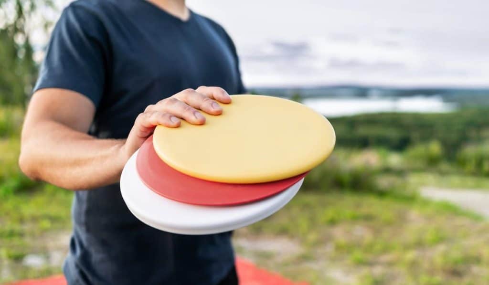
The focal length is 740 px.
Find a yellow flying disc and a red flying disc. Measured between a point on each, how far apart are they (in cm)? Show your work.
Yellow flying disc: pixel (248, 142), depth ≈ 92.5 cm
Red flying disc: pixel (197, 185), depth ≈ 86.4 cm
Difference across the image ≈ 7.9 cm
Depth difference = 92.5 - 86.4 = 6.1 cm
Distance = √(difference across the image² + depth difference²) = √(7.9² + 6.1²) = 10.0 cm
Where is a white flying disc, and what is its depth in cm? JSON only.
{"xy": [194, 213], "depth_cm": 83.9}
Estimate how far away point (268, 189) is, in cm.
86.3
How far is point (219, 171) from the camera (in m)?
0.86
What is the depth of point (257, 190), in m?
0.86
